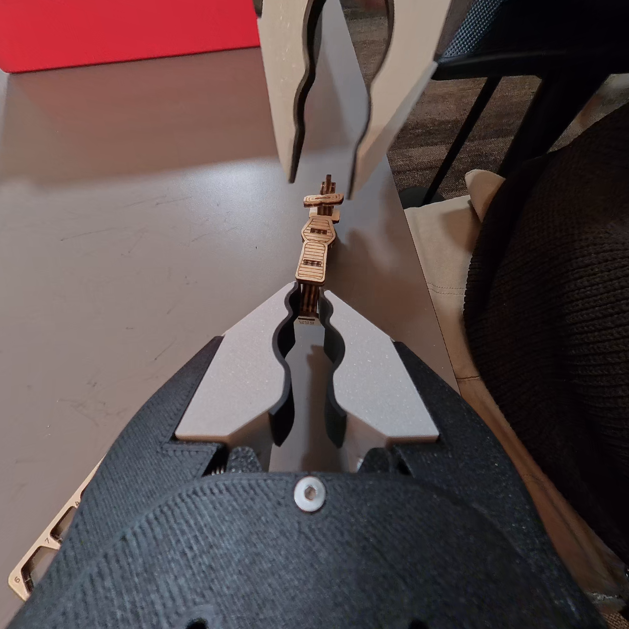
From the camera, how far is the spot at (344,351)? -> About 9.1 centimeters.
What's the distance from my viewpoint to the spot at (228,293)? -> 18.0 centimeters from the camera.
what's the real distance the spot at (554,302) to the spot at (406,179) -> 111.2 centimeters
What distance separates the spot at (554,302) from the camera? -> 16.8 centimeters, roughly.
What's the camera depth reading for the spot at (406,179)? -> Close to 110.3 centimeters.
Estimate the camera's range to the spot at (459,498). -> That's 5.0 centimeters.
